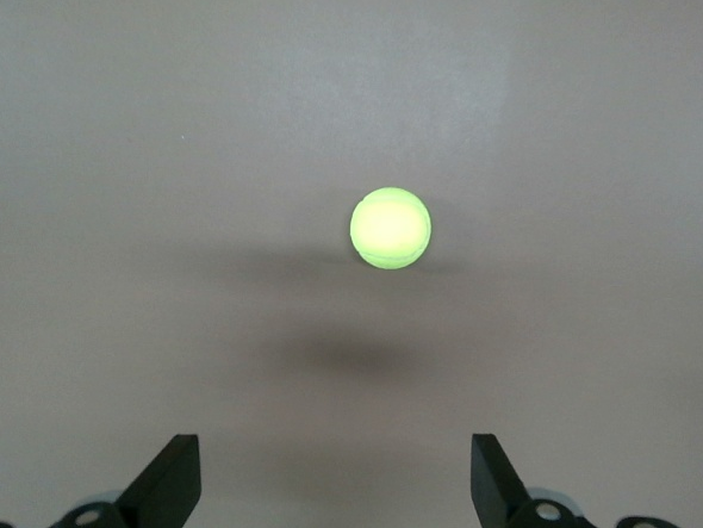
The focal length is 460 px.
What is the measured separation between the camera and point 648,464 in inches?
17.76

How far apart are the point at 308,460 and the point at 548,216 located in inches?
13.15

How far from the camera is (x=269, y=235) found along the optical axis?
416 millimetres

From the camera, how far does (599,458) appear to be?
45.4cm

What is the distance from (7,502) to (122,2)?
507 mm

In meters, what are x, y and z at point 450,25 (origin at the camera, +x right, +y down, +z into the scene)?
(0.079, -0.189, 0.363)

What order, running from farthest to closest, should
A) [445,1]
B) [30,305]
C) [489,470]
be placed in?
1. [30,305]
2. [445,1]
3. [489,470]

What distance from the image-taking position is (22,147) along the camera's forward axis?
40.3 cm

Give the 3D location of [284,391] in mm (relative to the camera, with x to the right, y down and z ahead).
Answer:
(-66, 126, 457)

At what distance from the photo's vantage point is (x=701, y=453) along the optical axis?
0.445m

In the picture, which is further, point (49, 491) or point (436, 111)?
point (49, 491)

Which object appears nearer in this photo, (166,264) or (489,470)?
(489,470)

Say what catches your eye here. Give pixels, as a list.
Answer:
- ball (390, 229)

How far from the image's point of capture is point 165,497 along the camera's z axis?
0.125 m

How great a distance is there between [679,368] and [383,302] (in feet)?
0.963

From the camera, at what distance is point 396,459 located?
47.1 centimetres

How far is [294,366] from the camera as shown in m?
0.451

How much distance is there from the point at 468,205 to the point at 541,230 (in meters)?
0.070
